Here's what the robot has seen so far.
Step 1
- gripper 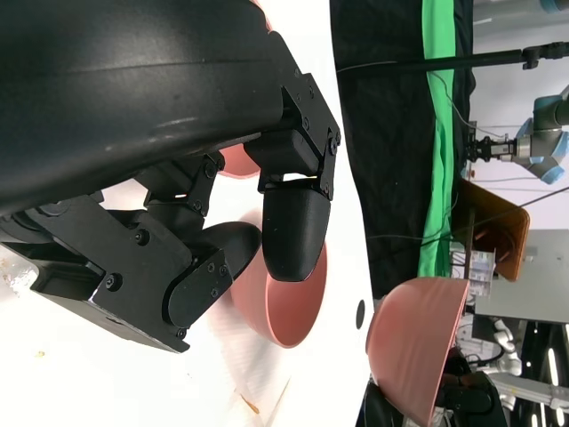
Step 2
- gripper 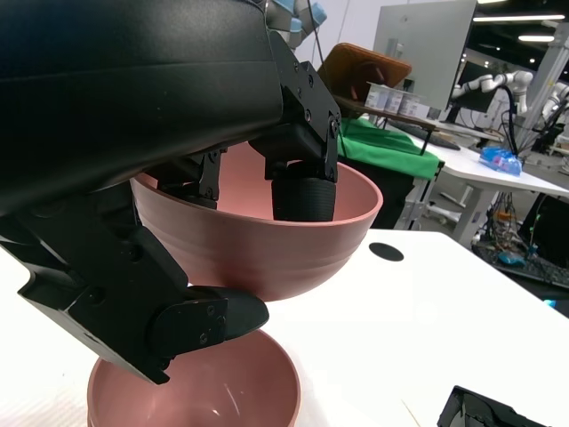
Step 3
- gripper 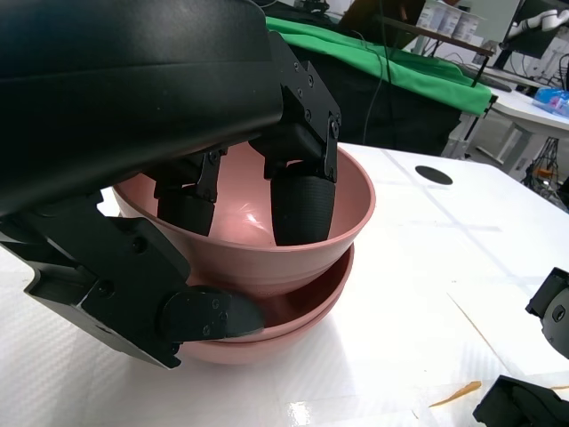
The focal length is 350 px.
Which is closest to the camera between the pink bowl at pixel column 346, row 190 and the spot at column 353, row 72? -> the pink bowl at pixel column 346, row 190
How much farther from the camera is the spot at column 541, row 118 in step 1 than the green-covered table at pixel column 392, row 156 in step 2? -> 17.4 centimeters
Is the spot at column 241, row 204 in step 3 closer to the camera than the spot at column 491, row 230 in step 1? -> yep
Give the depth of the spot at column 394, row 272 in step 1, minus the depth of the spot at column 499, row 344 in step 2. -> 67.5 centimeters
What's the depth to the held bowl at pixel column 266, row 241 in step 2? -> 12.1 centimeters
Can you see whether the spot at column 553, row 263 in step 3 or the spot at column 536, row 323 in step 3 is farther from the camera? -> the spot at column 553, row 263 in step 3
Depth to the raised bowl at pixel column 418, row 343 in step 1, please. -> 23.6 centimeters
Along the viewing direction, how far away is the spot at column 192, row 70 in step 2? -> 6.8 centimeters
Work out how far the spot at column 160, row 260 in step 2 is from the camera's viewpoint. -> 9.2 centimeters
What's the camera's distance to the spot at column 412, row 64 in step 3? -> 95.1 centimeters
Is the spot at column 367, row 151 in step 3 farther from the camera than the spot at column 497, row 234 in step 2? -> nope
